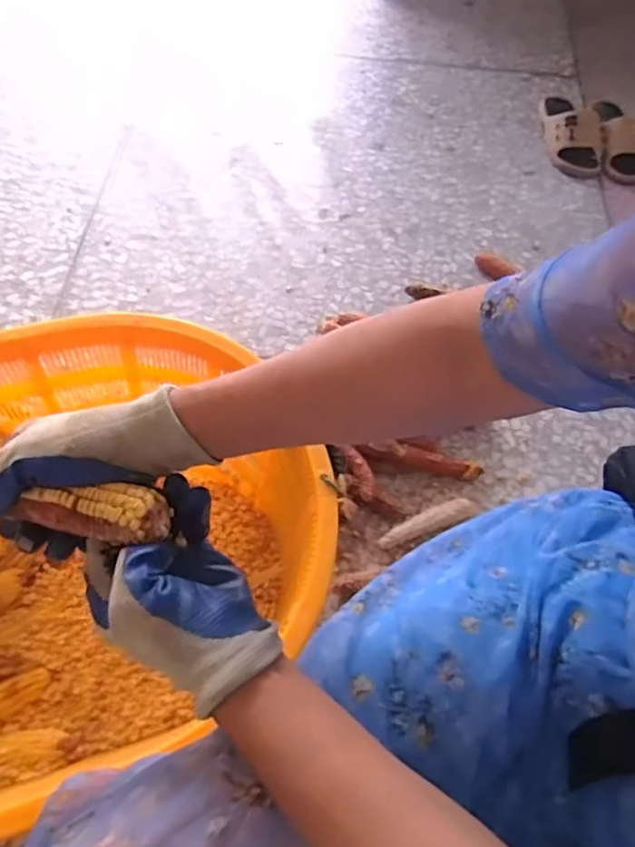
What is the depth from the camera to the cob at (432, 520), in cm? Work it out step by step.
Opposite edges: (377, 543), (474, 503)
Physical span across the line of sight ≈ 15.7 cm
Span in pixels = √((474 - 377)² + (543 - 503)²) = 105 px
Focal length ≈ 620 px
Distance = focal length × physical span / span in pixels = 620 × 15.7 / 105 = 92.7 cm
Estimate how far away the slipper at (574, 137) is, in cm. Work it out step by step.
Opposite edges: (565, 98), (578, 178)
Physical span across the line of sight ≈ 18.6 cm
Span in pixels = √((578 - 565)² + (178 - 98)²) = 81 px
Distance = focal length × physical span / span in pixels = 620 × 18.6 / 81 = 142.4 cm
